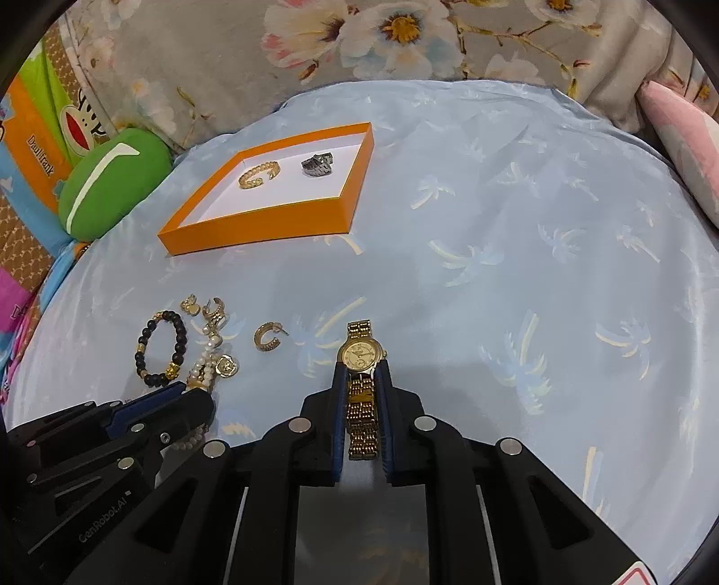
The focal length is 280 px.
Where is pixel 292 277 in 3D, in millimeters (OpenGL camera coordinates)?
(-47, 17, -186)

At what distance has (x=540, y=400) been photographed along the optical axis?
103 millimetres

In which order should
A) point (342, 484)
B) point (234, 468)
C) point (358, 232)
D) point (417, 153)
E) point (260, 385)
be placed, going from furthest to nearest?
1. point (417, 153)
2. point (358, 232)
3. point (260, 385)
4. point (342, 484)
5. point (234, 468)

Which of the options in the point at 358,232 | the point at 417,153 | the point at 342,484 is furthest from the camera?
the point at 417,153

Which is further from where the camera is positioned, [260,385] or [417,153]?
[417,153]

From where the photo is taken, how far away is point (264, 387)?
136mm

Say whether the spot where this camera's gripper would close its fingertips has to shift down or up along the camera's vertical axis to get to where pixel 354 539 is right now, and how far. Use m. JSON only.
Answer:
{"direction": "down", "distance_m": 0.059}

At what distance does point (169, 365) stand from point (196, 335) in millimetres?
31

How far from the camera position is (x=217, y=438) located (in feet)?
0.393

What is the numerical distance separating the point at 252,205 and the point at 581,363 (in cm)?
31.9

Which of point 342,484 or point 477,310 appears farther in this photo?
point 477,310

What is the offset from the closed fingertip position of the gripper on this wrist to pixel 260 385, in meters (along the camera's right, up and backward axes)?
(-0.055, -0.008, -0.008)

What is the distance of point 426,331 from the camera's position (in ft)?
0.460

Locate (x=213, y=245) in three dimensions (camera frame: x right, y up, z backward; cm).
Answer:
(-13.9, 5.4, -23.2)

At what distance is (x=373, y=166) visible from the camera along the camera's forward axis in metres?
0.278

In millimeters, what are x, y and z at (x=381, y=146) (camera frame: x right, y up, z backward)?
(26, 196, -310)

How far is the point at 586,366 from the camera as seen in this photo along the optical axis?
0.345 feet

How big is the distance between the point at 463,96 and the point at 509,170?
23.3cm

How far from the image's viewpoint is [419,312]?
14.8cm

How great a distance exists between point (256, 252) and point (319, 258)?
6.2 cm

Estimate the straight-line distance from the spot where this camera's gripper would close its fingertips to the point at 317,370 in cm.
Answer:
2.5

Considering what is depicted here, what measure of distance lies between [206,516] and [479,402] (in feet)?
0.367

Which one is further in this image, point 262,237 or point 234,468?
point 262,237

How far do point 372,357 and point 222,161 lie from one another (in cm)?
46.1

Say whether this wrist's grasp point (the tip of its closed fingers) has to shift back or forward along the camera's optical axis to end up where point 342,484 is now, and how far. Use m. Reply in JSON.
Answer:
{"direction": "back", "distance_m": 0.030}

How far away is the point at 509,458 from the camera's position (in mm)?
60

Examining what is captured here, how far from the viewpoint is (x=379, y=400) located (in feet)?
0.312
